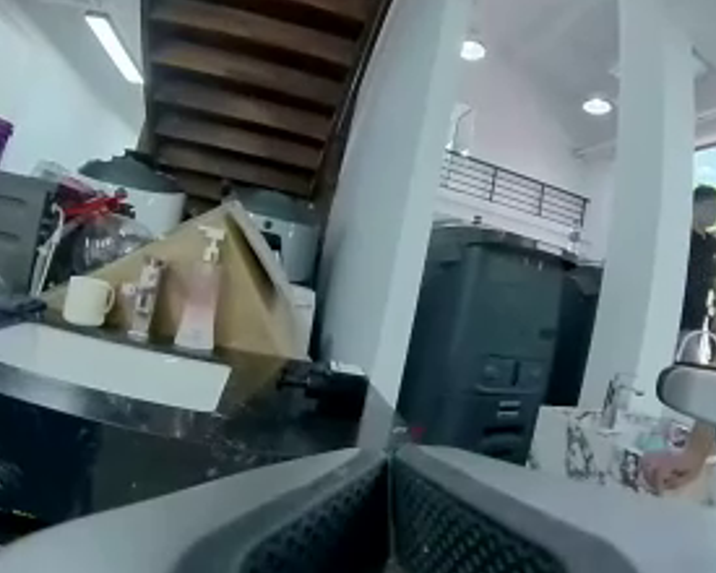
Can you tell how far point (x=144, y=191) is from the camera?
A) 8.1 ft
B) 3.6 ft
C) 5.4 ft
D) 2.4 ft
C
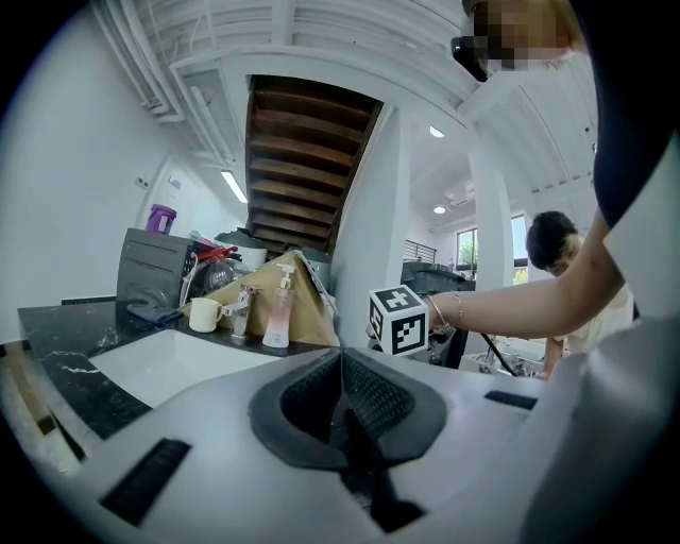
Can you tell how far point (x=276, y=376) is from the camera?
0.2 ft.
